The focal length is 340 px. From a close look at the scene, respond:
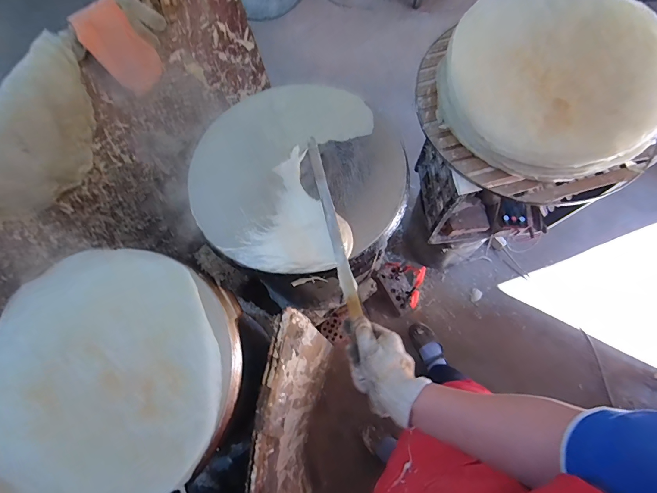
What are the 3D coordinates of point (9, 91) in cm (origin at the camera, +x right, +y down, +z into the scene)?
(-49.1, -23.9, 53.0)

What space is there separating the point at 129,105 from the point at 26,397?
21.50 inches

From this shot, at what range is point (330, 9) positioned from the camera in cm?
209.9

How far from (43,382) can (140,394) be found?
14.1 centimetres

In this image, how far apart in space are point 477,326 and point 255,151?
116.9cm

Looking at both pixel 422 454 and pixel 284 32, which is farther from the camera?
pixel 284 32

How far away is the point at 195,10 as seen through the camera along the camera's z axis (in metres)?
0.726

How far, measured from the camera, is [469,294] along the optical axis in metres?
1.430

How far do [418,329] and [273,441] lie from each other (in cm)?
74.7

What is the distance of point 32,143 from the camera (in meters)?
0.566

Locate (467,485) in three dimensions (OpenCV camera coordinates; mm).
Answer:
(163, 279, 403)

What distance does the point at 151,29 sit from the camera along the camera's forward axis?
0.655 m

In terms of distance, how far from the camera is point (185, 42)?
0.738 meters

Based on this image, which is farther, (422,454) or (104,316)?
(422,454)

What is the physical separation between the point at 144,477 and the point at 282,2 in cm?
235.9

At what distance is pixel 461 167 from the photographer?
65.9 centimetres

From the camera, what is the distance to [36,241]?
68.6cm

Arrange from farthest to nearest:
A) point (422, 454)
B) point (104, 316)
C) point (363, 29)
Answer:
1. point (363, 29)
2. point (422, 454)
3. point (104, 316)

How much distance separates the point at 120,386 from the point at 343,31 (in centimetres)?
217.7

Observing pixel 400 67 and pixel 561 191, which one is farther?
pixel 400 67

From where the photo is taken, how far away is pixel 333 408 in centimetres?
129.4

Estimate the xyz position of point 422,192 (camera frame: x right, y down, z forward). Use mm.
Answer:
(303, -174, 1116)

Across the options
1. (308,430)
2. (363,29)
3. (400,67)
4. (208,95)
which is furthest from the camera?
(363,29)
